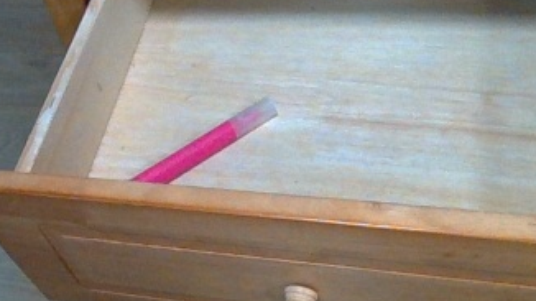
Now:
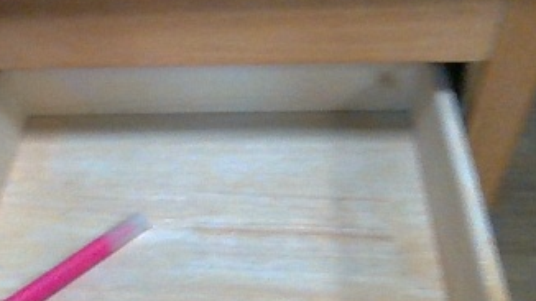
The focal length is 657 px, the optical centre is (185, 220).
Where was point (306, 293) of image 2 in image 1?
[443, 192]
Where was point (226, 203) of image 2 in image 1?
[361, 92]
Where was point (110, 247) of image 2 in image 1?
[237, 133]
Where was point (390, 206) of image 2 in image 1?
out of view
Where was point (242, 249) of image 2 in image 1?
[376, 141]
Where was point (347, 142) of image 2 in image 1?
[504, 29]
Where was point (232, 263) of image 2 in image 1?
[364, 156]
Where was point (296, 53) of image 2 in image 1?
out of view
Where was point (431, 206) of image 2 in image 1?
out of view
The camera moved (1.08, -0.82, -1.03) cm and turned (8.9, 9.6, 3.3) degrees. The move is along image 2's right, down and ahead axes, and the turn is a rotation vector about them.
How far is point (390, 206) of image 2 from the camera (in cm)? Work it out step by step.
In image 1: out of view, so can't triangulate
Estimated depth ≈ 47.9 cm
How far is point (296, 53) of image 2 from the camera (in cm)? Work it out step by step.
In image 1: out of view, so can't triangulate
Estimated depth ≈ 42.2 cm
